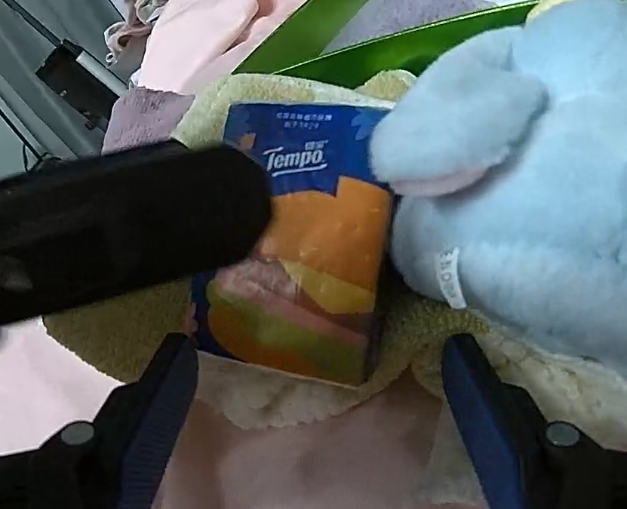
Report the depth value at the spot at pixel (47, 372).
10.7 in
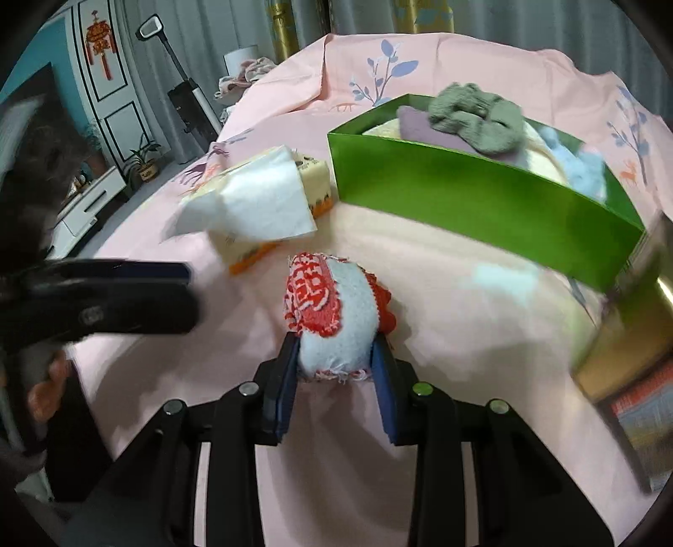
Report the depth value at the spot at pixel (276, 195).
7.1 in
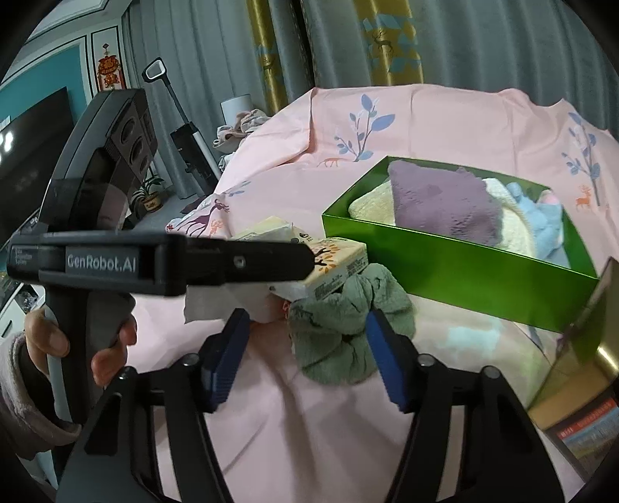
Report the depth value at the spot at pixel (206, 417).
5.4 in
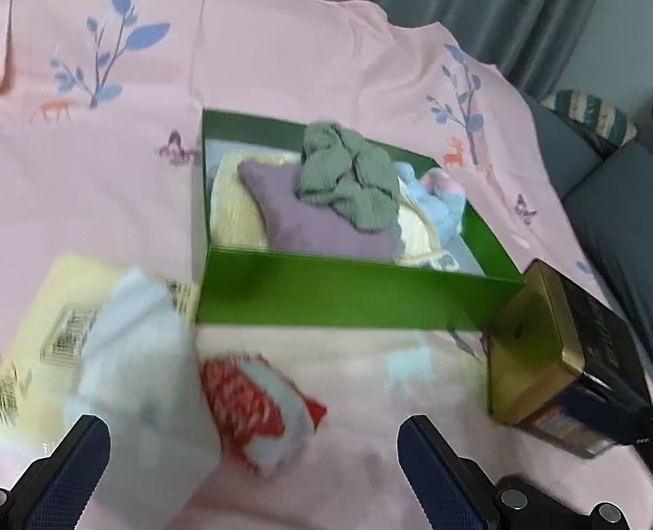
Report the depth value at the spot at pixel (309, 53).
20.4 in
